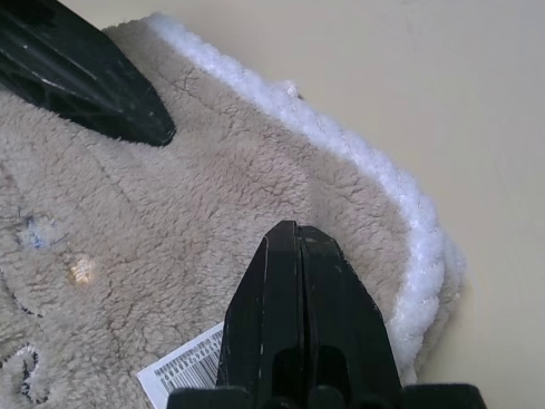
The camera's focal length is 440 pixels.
The surface at (69,255) — depth? Answer in a sentence. The range from the camera to the surface at (69,255) is 15.0 centimeters.
I want to know how far the surface at (77,110) is from the camera. Answer in a sentence. From the lens, the surface at (77,110) is about 16.2 centimeters away.
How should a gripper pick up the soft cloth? Pinch a fold or an edge of the fabric between the fingers and lift it gently.
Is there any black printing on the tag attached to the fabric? Yes, the tag has black printed markings on it.
29 centimeters: is the white label at pixel (182,363) farther than that from the camera? True or false? False.
The surface at (370,1) and the surface at (125,398): which one is nearer to the camera? Answer in a sentence. Comparing the surface at (370,1) with the surface at (125,398), the nearer to the camera is the surface at (125,398).
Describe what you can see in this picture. A fluffy greyish-beige cloth with a thick white stitched border lies on a plain, pale surface. A white printed tag shows at the bottom, and dark gripper parts reach in over the cloth from the bottom and the upper left.
